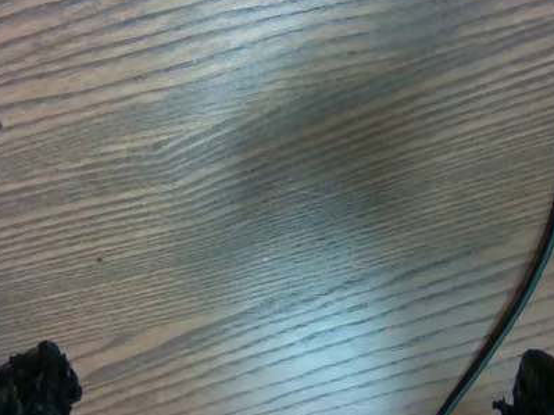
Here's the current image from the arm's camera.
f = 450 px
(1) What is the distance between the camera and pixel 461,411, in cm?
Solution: Maybe 24.3 cm.
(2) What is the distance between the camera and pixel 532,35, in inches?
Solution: It's 6.9 in away.
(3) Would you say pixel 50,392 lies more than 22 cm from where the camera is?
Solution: no
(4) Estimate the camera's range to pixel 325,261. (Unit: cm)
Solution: It's roughly 21.9 cm from the lens.
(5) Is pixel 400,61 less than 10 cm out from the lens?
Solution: no
